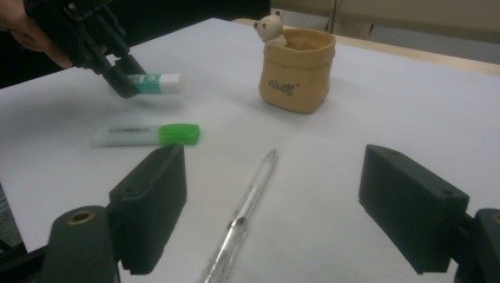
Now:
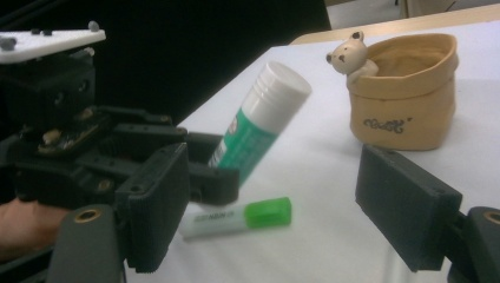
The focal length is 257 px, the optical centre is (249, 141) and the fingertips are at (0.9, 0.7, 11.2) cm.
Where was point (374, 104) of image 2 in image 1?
[278, 68]
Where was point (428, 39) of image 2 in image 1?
[323, 35]
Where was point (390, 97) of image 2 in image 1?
[289, 65]
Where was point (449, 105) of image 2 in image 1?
[324, 83]
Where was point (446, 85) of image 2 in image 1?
[324, 67]
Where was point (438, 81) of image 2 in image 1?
[319, 62]
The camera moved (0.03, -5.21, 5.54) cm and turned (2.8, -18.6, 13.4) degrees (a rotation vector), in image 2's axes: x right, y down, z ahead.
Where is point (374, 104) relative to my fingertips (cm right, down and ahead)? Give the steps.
Same point in image 1: (278, 68)
Lens distortion: small
With the camera's turn undone = (278, 68) rotated by (-2.8, 18.6, -13.4) degrees = (349, 61)
Shift in y = 61 − 104 = -43 px
Pixels from centre = 61 − 141 = -80 px
Depth = (focal length × move down − pixels from centre × move ahead) / shift = (257 × (-5.21) − (-80) × 5.54) / (-43) = (-1338.97 − (-443.2)) / (-43) = -895.77 / (-43) = 20.8 cm
Right of the camera = (x − centre x) × depth / focal length = (374 − 249) × 20.8 / 257 = 10.1 cm
Down from the camera = (y − centre y) × depth / focal length = (104 − 141) × 20.8 / 257 = -3.0 cm
From the fingertips = (right, down, depth) − fingertips = (10.1, -3.0, 20.8) − (0.9, 0.7, 11.2) = (9.2, -3.7, 9.6) cm
Between the fingers? no
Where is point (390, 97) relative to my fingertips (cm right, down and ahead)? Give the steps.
Same point in image 1: (289, 65)
Lens distortion: small
With the camera's turn undone = (289, 65) rotated by (-2.8, 18.6, -13.4) degrees = (360, 54)
Shift in y = 54 − 97 = -43 px
Pixels from centre = 54 − 141 = -87 px
Depth = (focal length × move down − pixels from centre × move ahead) / shift = (257 × (-5.21) − (-87) × 5.54) / (-43) = (-1338.97 − (-481.98)) / (-43) = -856.99 / (-43) = 19.9 cm
Right of the camera = (x − centre x) × depth / focal length = (390 − 249) × 19.9 / 257 = 10.9 cm
Down from the camera = (y − centre y) × depth / focal length = (97 − 141) × 19.9 / 257 = -3.4 cm
From the fingertips = (right, down, depth) − fingertips = (10.9, -3.4, 19.9) − (0.9, 0.7, 11.2) = (10.0, -4.1, 8.7) cm
Between the fingers? no
